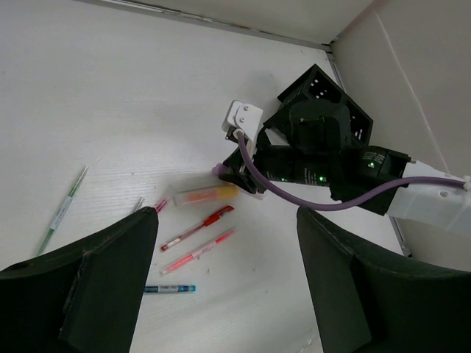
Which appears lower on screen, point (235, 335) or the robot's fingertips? point (235, 335)
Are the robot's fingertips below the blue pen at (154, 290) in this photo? no
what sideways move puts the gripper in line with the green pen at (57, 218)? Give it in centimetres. left: 23.8cm
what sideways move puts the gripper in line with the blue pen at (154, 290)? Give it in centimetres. left: 11.4cm
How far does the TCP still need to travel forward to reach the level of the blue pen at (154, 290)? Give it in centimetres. approx. 5.7cm
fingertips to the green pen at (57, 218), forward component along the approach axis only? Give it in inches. approx. 4.8in
